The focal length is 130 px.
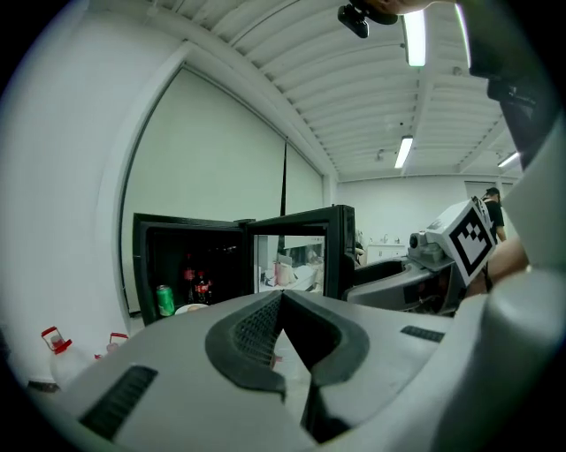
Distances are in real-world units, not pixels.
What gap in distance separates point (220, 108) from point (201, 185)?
0.919 metres

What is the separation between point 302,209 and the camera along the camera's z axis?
8.398 feet

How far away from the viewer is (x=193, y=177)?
0.934 m

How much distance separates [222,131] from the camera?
1.133 metres

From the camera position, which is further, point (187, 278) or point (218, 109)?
point (218, 109)

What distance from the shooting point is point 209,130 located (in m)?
1.009

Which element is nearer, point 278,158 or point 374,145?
point 278,158

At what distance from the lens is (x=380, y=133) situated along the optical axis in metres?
2.032

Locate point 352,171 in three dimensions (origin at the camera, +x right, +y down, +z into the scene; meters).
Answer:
(2.302, -1.752, 3.935)

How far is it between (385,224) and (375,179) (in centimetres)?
153.0

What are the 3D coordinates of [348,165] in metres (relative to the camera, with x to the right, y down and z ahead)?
(1.980, -1.773, 3.554)

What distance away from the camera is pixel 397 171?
327.2cm

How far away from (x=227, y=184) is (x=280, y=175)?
0.991m

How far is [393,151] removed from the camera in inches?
98.14

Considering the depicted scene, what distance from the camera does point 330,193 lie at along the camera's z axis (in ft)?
11.657

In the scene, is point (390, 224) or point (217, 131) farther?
point (390, 224)

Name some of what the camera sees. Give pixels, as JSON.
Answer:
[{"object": "plate", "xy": [187, 308]}, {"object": "can", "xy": [164, 299]}]

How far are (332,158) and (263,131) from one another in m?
2.331
